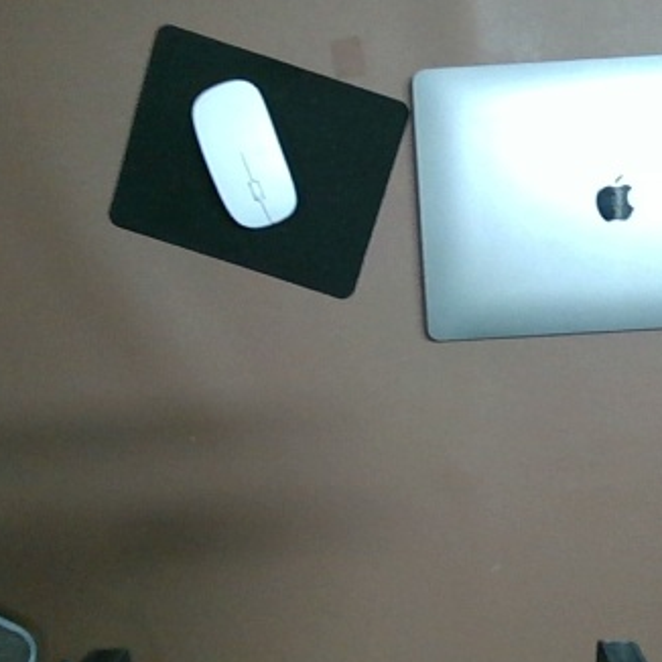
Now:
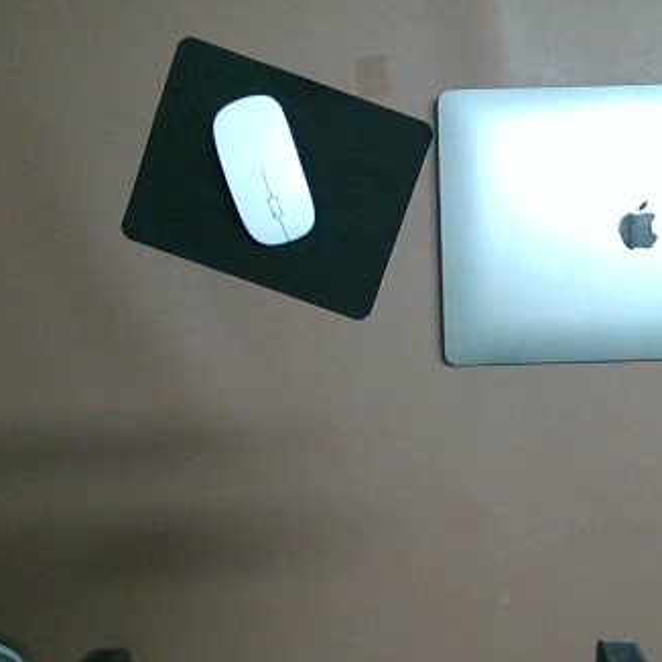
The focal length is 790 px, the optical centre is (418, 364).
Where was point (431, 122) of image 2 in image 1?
[407, 102]
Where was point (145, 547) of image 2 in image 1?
[144, 525]
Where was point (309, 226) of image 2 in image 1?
[291, 208]
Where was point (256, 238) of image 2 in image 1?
[240, 222]
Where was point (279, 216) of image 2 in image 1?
[260, 199]
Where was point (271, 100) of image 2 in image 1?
[249, 85]
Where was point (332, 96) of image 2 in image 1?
[308, 79]
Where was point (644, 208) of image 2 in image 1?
[620, 180]
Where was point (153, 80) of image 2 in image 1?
[133, 68]
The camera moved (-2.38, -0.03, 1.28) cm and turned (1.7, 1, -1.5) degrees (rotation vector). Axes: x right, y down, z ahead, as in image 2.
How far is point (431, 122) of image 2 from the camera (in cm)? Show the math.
In image 1: (407, 102)
Lens distortion: small
Without the rotation = (407, 102) rotated by (-1.7, -1, 1.5) degrees = (400, 127)
Disparity in x = 400 - 431 = -31 px
Pixels from centre = 400 - 418 = -18 px
Depth = (focal length · move right - pixels from centre · move ahead) / disparity = (790 · (-2.38) - (-18) · 1.28) / (-31) = (-1880.2 - (-23.04)) / (-31) = -1857.16 / (-31) = 59.9 cm
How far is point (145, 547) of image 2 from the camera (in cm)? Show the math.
In image 1: (144, 525)
Lens distortion: small
Without the rotation = (144, 525) rotated by (-1.7, -1, 1.5) degrees = (122, 543)
Disparity in x = 122 - 145 = -23 px
Pixels from centre = 122 - 418 = -296 px
Depth = (focal length · move right - pixels from centre · move ahead) / disparity = (790 · (-2.38) - (-296) · 1.28) / (-23) = (-1880.2 - (-378.88)) / (-23) = -1501.32 / (-23) = 65.3 cm
